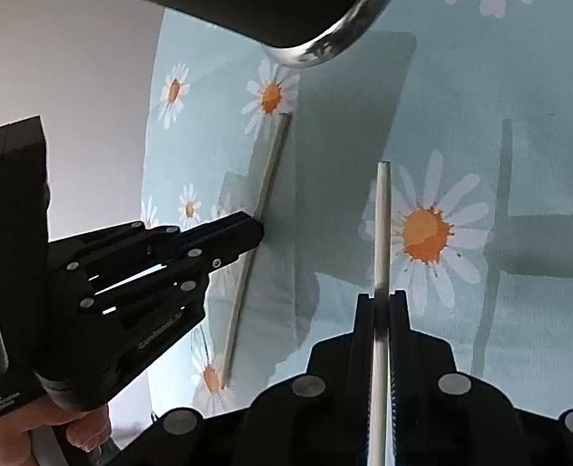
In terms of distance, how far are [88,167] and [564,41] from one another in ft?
4.71

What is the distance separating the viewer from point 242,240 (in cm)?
23.4

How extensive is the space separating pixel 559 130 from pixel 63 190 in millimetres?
1412

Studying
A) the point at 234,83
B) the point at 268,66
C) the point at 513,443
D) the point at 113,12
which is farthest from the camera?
the point at 113,12

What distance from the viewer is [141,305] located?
17.6cm

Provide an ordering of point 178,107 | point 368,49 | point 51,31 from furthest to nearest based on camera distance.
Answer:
point 51,31
point 178,107
point 368,49

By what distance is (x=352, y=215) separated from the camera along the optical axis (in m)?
0.20

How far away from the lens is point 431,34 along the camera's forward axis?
0.531ft

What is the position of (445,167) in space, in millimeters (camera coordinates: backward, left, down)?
(-159, -65, -27)

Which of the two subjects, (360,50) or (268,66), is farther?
(268,66)

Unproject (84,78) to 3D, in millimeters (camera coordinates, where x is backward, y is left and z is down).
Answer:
(-1262, 747, -516)

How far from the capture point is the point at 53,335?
151 millimetres

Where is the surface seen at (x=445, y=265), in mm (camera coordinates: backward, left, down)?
(-159, -65, 14)

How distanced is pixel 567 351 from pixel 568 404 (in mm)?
22

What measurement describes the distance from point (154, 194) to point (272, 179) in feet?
0.57

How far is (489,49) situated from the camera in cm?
14.2

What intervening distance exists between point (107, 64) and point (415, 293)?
149.8 centimetres

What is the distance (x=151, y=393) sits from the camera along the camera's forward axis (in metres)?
0.40

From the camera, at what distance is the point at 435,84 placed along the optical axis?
0.530 feet

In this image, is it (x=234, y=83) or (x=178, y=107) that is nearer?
(x=234, y=83)

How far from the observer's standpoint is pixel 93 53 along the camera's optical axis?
127.2 cm

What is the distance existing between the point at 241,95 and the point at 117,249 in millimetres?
130

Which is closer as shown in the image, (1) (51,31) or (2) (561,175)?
(2) (561,175)
